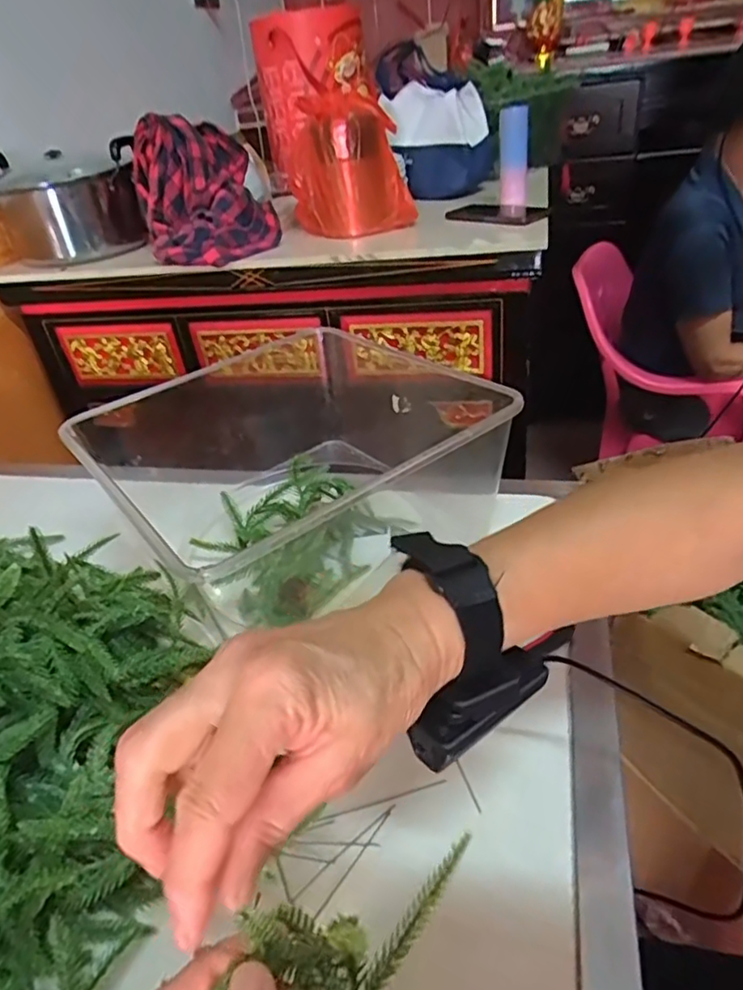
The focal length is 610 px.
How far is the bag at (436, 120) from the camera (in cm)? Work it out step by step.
Edges: (408, 40), (460, 197)
Actual size ≈ 31.6 cm
Size in the image = √((460 - 408)² + (197 - 40)²) = 165 px
Distance = focal length · actual size / size in the image = 610 · 31.6 / 165 = 116.8 cm
